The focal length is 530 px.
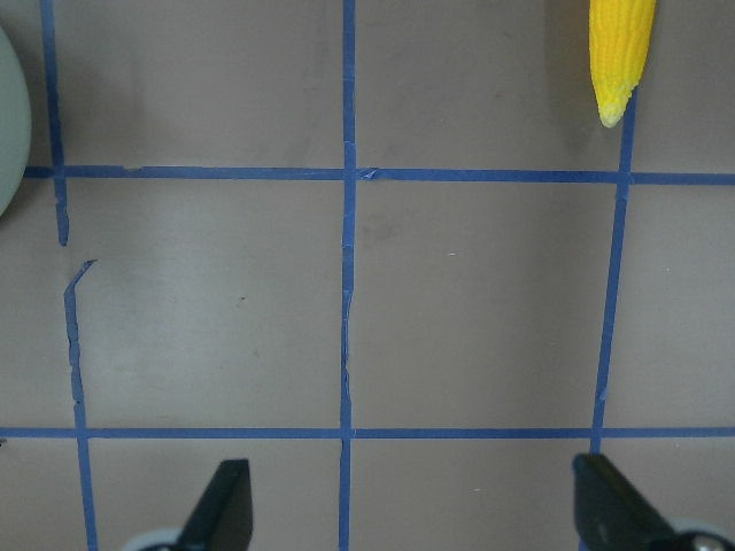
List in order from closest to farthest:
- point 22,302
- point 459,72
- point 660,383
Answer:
1. point 459,72
2. point 22,302
3. point 660,383

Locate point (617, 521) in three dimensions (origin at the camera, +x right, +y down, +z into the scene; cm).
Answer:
(5.6, 5.5, 12.0)

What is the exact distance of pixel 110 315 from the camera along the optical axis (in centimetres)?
47.9

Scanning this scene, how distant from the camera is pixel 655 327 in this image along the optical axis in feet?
1.623

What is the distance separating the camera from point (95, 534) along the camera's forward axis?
523 millimetres

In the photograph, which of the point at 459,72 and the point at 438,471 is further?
the point at 438,471

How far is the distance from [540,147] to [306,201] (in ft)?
0.678

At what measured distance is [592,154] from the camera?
46.1 centimetres

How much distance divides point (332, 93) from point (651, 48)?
0.883 feet

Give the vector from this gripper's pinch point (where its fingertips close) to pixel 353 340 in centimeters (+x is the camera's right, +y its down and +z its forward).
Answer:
(-2.7, 0.2, 32.9)

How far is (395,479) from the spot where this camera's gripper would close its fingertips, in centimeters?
38.5

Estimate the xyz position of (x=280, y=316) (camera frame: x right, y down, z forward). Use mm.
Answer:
(-81, 37, 483)

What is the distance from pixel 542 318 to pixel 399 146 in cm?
20.4

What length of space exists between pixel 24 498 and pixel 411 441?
37.9cm

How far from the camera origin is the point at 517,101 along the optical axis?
0.450m

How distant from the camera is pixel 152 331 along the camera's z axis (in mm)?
483

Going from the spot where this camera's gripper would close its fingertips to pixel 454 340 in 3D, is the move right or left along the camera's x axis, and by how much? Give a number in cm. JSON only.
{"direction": "right", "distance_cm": 6.6}

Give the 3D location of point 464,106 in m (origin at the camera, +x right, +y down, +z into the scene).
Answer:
(0.080, -0.143, 0.450)

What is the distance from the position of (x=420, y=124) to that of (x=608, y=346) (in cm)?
26.7

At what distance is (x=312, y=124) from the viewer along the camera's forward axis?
0.450m

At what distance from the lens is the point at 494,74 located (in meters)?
0.445

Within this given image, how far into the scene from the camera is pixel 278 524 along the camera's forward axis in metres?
0.525

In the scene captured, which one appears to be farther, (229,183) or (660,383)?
(660,383)

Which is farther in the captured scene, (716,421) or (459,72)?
(716,421)

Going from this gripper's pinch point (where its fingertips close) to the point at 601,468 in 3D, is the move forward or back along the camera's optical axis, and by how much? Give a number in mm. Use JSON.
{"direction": "back", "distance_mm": 27}

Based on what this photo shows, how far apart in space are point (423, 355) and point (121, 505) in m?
0.328

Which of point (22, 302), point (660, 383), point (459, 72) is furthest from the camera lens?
point (660, 383)
